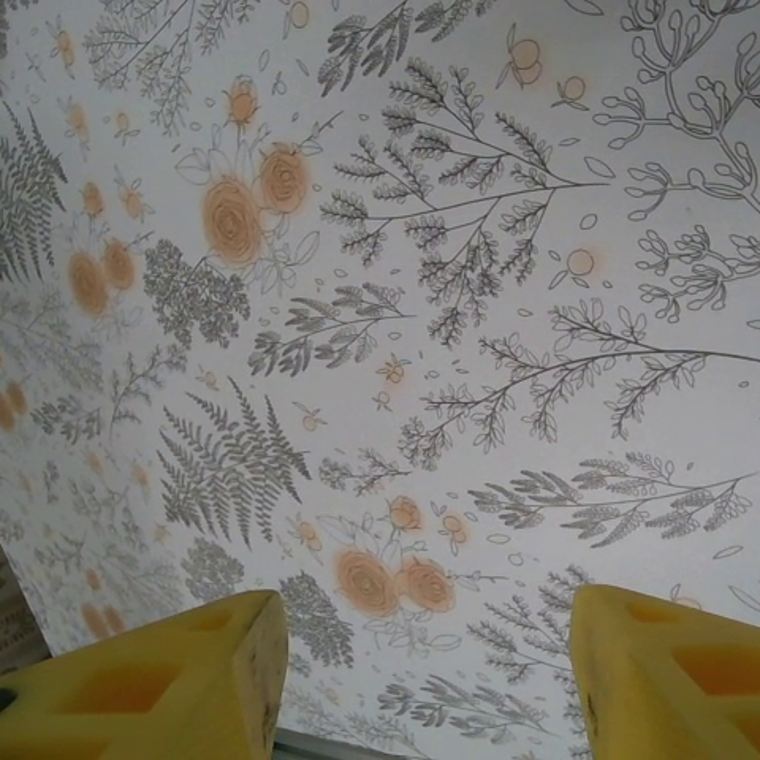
> Can you tell how far the floral table cover at (x=421, y=317) is from the camera? Tell me briefly.
The floral table cover at (x=421, y=317) lies at roughly 25.2 cm from the camera.
